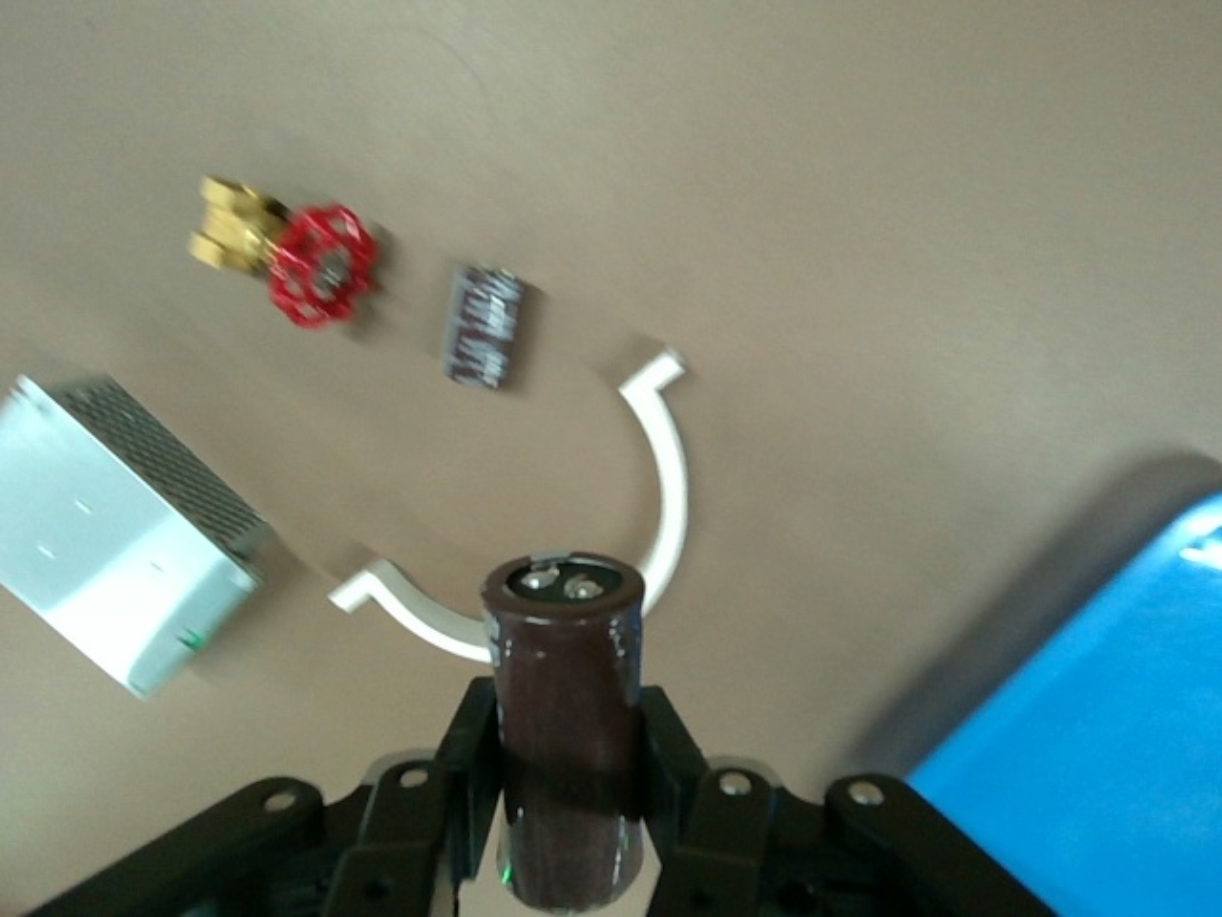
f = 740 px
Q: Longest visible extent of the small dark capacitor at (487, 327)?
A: 49 millimeters.
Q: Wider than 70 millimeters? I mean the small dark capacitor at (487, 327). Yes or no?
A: No.
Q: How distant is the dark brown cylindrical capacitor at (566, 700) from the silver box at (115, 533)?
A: 304 millimeters.
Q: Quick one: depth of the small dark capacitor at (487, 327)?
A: 306 millimeters.
